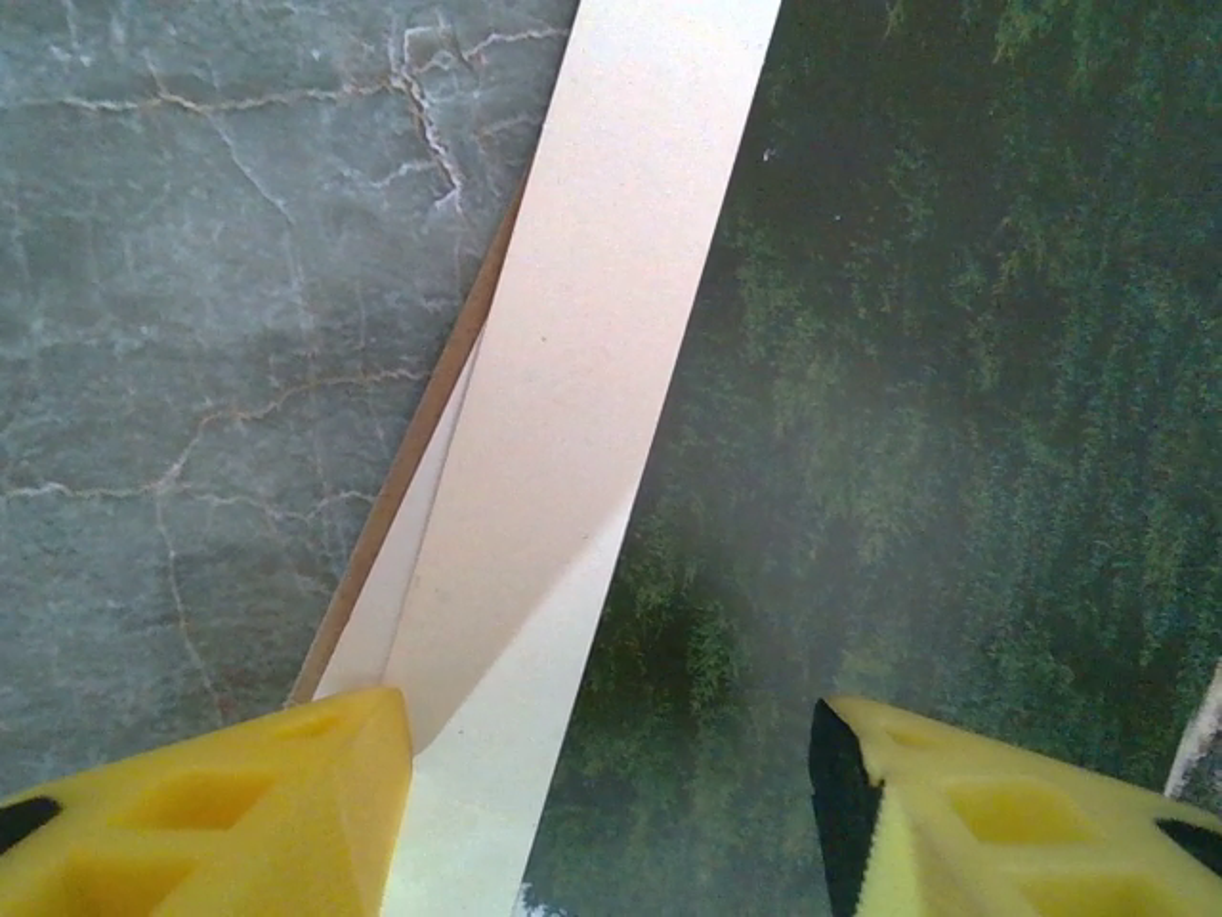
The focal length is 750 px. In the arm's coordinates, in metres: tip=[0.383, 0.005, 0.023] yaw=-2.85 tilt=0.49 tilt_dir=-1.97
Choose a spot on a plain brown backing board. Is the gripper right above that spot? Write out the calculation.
Plain brown backing board: pixel (468, 323)
Spot straight below the gripper: (593, 714)
Gap right in the image ≈ -0.015 m
Gap up in the image ≈ 0.052 m
Image right, in the arm's axes = (cos(yaw), sin(yaw)) = (cos(-2.85), sin(-2.85)) = (-0.958, -0.287)
Image up, in the arm's axes = (-sin(yaw), cos(yaw)) = (0.287, -0.958)
Move = gap right · image right + gap up · image up = -0.015 · (-0.958, -0.287) + 0.052 · (0.287, -0.958) = (0.029, -0.046) m
Goal = tip + move = (0.383, 0.005) + (0.029, -0.046) = (0.412, -0.041) m
Distance to move = √(0.029² + (-0.046)²) = 0.054 m
Lined up (within 0.02 m)? 0.054 ≥ 0.02, so no
